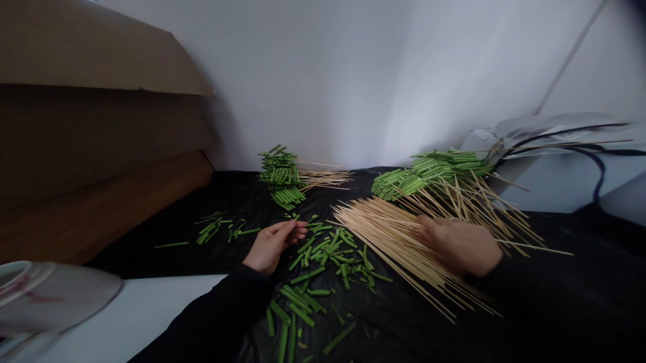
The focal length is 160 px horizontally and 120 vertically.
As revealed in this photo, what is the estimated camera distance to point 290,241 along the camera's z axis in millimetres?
315

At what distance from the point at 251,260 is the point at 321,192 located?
1.046ft

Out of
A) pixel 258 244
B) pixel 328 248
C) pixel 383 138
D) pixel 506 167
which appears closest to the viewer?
pixel 258 244

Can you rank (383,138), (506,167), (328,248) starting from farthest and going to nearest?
(383,138)
(506,167)
(328,248)

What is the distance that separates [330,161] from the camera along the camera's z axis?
619 millimetres

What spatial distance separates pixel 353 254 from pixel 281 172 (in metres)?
0.316

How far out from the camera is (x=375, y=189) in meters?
0.485

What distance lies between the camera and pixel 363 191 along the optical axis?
1.674 ft

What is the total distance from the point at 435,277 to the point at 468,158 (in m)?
0.367

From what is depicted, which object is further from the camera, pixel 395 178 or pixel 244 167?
pixel 244 167

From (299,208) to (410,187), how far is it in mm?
307

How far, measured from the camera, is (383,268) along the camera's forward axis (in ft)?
0.941

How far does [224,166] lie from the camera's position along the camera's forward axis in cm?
61.5

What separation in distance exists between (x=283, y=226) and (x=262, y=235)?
40mm

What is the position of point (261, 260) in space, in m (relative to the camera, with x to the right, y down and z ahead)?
(-0.100, 0.152, 0.235)

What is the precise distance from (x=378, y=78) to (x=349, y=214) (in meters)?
0.501

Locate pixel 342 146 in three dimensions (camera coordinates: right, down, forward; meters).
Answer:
(0.051, -0.182, 0.584)

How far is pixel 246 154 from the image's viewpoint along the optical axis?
568mm

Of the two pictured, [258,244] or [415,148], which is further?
[415,148]

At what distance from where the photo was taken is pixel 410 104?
48.2cm

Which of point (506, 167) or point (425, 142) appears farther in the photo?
point (425, 142)

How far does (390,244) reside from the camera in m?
0.326

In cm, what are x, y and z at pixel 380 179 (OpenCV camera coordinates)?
(15.2, -1.5, 46.0)
